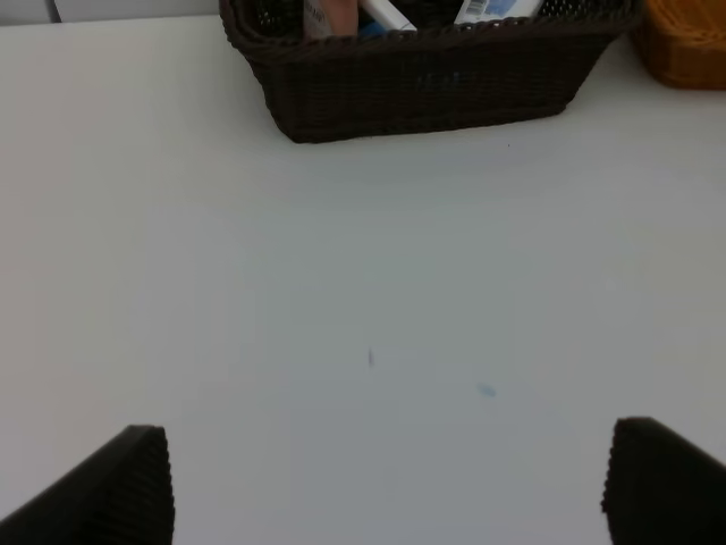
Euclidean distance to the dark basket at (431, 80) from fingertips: 37.7 centimetres
